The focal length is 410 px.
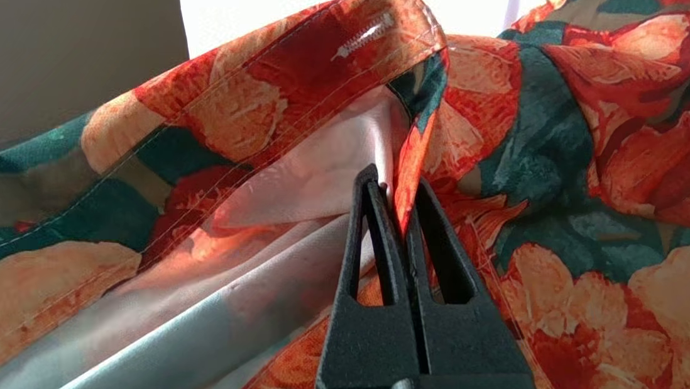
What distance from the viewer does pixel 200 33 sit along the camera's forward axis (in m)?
0.56

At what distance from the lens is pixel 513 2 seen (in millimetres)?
256

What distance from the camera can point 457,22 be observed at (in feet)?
0.94

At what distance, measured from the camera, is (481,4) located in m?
0.27

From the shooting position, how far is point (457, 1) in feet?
0.93

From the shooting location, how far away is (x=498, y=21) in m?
0.27

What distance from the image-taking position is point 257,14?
45.4 cm

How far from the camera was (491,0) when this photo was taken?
0.27m
